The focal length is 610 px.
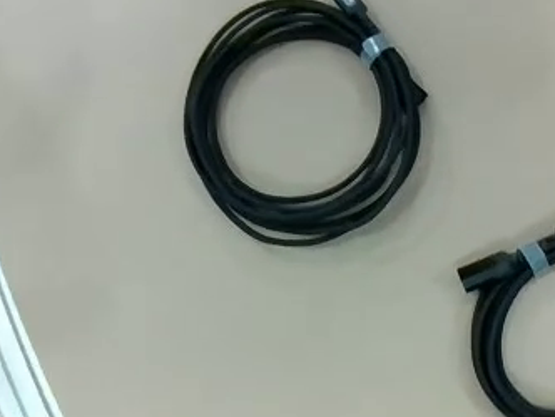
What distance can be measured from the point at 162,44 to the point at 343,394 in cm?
26.5

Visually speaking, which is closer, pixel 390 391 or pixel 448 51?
pixel 390 391

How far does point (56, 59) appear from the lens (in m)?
0.43

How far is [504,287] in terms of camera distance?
0.33 meters

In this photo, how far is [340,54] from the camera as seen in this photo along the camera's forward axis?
38.7 cm

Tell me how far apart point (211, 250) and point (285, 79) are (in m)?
0.12

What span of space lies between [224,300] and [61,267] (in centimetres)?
12.2

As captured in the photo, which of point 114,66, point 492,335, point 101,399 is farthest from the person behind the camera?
point 114,66

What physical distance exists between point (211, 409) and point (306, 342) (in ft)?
0.24

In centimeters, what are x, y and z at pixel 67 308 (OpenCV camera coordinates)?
(-14.5, 6.5, 39.4)

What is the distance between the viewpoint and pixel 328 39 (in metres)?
0.39

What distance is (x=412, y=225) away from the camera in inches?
14.16

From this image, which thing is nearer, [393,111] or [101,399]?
[393,111]

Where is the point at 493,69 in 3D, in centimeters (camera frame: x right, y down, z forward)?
(13.7, -9.2, 36.6)

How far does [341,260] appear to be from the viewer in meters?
0.36

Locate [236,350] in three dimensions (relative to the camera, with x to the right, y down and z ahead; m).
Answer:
(-0.026, 0.087, 0.367)

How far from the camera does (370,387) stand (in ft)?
1.14

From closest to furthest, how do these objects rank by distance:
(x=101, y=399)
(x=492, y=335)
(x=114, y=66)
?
1. (x=492, y=335)
2. (x=101, y=399)
3. (x=114, y=66)

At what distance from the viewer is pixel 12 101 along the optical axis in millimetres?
432

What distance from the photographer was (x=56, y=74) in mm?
427

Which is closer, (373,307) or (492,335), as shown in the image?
(492,335)

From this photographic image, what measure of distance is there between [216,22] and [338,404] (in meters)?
0.27

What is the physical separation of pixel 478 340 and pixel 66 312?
10.62 inches
